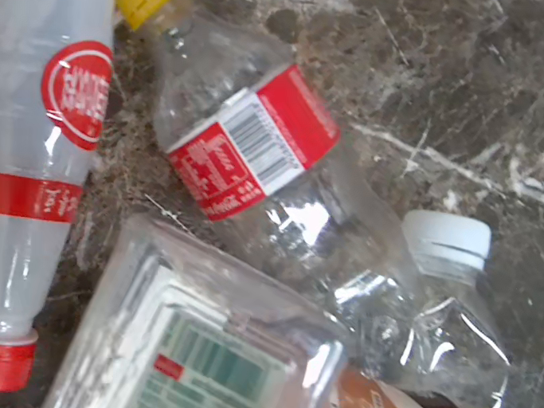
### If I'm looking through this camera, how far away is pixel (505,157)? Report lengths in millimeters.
325 millimeters or so.

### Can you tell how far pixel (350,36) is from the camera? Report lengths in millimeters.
288 millimeters or so.

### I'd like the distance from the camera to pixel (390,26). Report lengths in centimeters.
I'd say 29.8 centimeters.

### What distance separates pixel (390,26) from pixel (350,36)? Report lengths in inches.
About 0.9 inches, straight-line.

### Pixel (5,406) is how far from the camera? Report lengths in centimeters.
Somewhere near 20.5 centimeters.

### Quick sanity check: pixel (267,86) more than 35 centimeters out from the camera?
No

